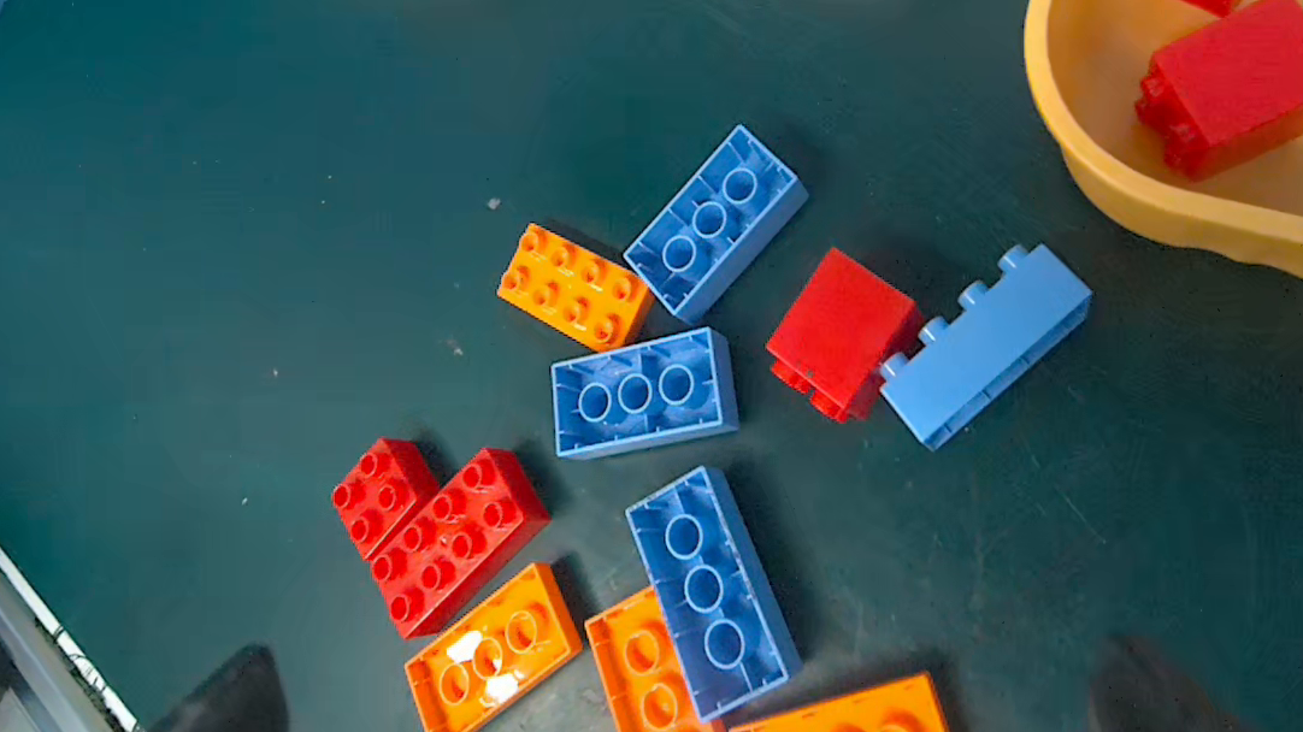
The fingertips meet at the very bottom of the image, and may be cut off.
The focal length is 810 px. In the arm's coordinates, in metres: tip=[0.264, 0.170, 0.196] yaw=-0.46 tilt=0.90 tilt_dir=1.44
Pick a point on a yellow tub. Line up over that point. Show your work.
Yellow tub: at (1133, 208)
Spot straight below the gripper: (884, 636)
Error right in the image: about 0.084 m
Error up in the image: about 0.107 m
Image right, in the arm's axes = (cos(yaw), sin(yaw)) = (cos(-0.46), sin(-0.46)) = (0.896, -0.444)
Image up, in the arm's axes = (-sin(yaw), cos(yaw)) = (0.444, 0.896)
Move = error right * image right + error up * image up = 0.084 * (0.896, -0.444) + 0.107 * (0.444, 0.896) = (0.123, 0.059) m
Target = tip + move = (0.264, 0.170) + (0.123, 0.059) = (0.387, 0.229) m
Distance to move = sqrt(0.123^2 + 0.059^2) = 0.136 m
Lined up before the move (within 0.02 m)? 0.136 >= 0.02, so no
